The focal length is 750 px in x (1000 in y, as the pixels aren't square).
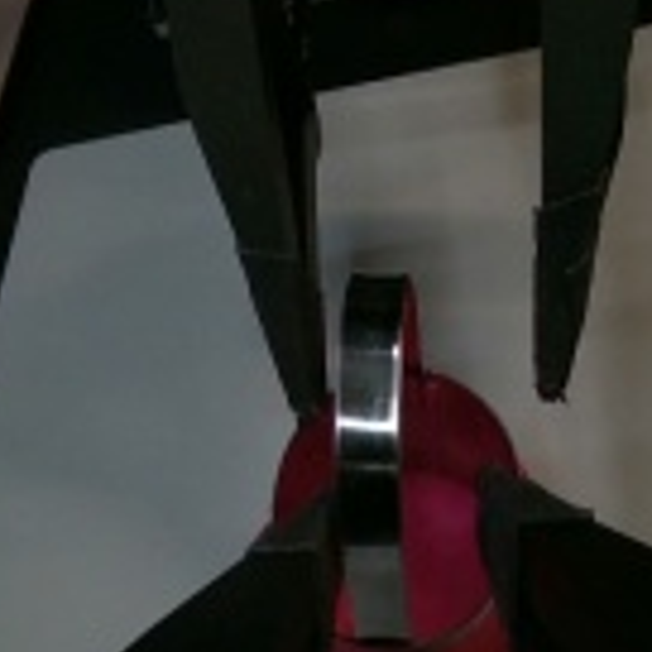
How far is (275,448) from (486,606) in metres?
0.08

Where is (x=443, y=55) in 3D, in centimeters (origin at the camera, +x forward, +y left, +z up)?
(29.0, -4.6, 7.8)

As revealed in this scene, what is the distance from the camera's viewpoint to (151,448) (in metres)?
0.22

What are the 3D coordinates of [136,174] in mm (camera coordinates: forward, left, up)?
(289, 70, 42)

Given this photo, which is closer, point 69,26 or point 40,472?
point 40,472

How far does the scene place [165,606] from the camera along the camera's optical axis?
0.639 ft

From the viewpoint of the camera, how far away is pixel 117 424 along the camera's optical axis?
0.752ft

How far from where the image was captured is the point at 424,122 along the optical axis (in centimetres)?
27.2

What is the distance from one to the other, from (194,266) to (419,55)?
109 millimetres

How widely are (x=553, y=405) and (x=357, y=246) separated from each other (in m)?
0.08

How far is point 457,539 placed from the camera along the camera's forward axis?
150 millimetres

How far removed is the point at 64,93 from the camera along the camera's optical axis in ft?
1.07

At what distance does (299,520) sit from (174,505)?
9.5 cm

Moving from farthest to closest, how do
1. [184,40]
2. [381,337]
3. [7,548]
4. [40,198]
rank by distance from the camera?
[40,198], [7,548], [184,40], [381,337]

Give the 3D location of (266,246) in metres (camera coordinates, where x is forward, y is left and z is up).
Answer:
(0.168, 0.013, 0.013)

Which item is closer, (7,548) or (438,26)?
(7,548)

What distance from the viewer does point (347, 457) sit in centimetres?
12.4

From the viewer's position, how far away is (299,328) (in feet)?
0.56

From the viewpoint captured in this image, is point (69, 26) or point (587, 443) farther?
point (69, 26)

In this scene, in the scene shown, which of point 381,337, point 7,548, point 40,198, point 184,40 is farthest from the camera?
point 40,198

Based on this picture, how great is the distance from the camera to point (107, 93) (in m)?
0.32

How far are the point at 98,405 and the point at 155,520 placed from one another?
0.04 meters

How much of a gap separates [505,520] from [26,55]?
0.30m
